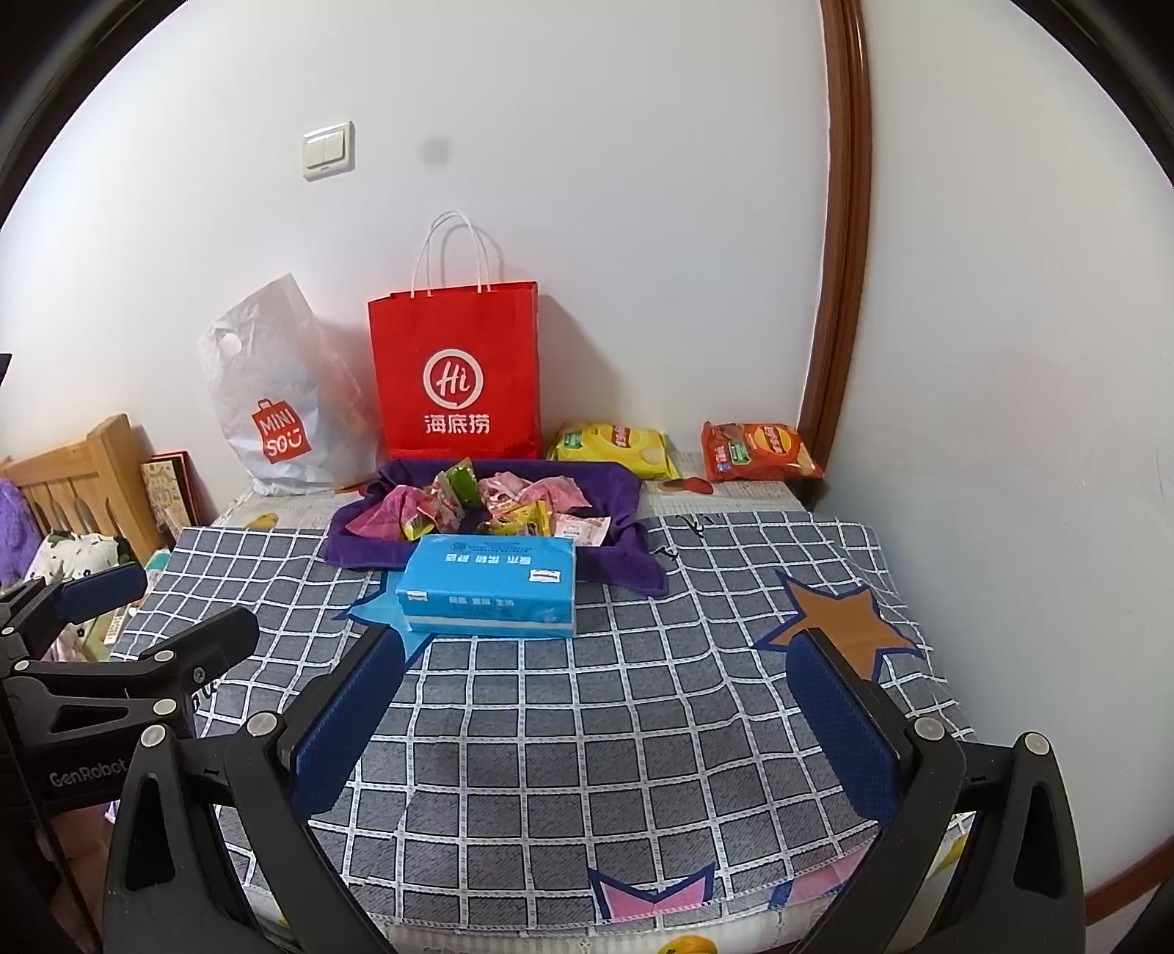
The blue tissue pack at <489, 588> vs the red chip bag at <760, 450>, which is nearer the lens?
I'd say the blue tissue pack.

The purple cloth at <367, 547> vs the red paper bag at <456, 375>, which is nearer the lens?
I'd say the purple cloth.

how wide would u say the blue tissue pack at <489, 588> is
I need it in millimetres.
It measures about 92 millimetres.

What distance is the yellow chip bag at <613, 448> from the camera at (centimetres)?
Roughly 65.6 centimetres from the viewpoint.

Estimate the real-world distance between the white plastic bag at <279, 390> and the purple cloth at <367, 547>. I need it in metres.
About 0.279 metres apart.

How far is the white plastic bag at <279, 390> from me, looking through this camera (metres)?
I'd estimate 0.493 metres.

